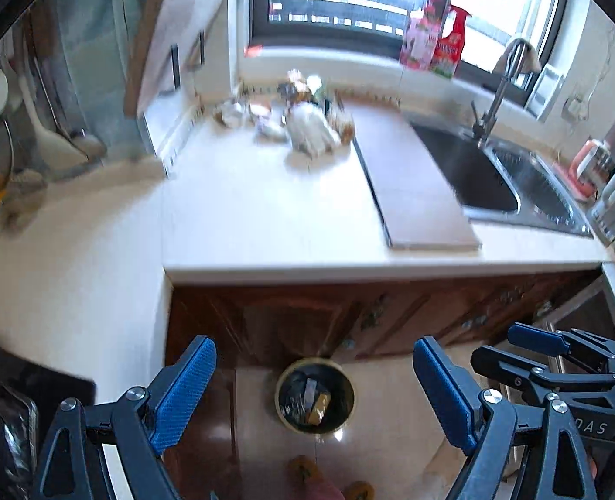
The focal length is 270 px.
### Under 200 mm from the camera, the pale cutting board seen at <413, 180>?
no

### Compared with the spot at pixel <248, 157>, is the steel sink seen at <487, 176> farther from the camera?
yes

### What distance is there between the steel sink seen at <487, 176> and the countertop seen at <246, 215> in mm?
663 mm

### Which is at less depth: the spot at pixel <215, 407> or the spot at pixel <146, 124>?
the spot at pixel <146, 124>

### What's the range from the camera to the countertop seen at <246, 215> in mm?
365 mm

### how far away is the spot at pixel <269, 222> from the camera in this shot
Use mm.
360 mm

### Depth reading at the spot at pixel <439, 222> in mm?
379 mm

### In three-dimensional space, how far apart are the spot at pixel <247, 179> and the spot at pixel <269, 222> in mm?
101 mm

